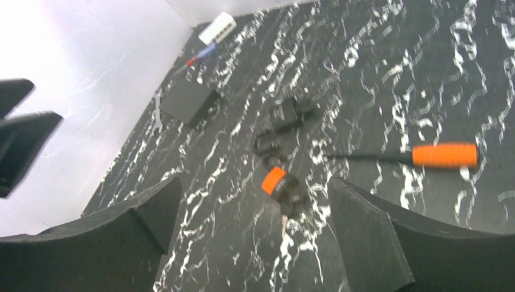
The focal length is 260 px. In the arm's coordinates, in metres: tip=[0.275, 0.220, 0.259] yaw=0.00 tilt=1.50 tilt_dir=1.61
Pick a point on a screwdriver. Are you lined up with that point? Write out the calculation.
Screwdriver: at (444, 155)
Spot straight below the gripper: (348, 261)
Gap right in the picture ≈ 0.136 m
Gap up in the picture ≈ 0.093 m
Picture right, in the arm's axes = (cos(yaw), sin(yaw)) = (cos(0.00), sin(0.00)) = (1.000, 0.000)
Picture up, in the arm's axes = (-sin(yaw), cos(yaw)) = (0.000, 1.000)
Move = gap right × picture right + gap up × picture up = 0.136 × (1.000, 0.000) + 0.093 × (0.000, 1.000) = (0.136, 0.093) m
New position = tip + move = (0.275, 0.220) + (0.136, 0.093) = (0.411, 0.313) m
Length of the move = √(0.136² + 0.093²) = 0.165 m
Lined up (within 0.02 m)? 0.165 ≥ 0.02, so no
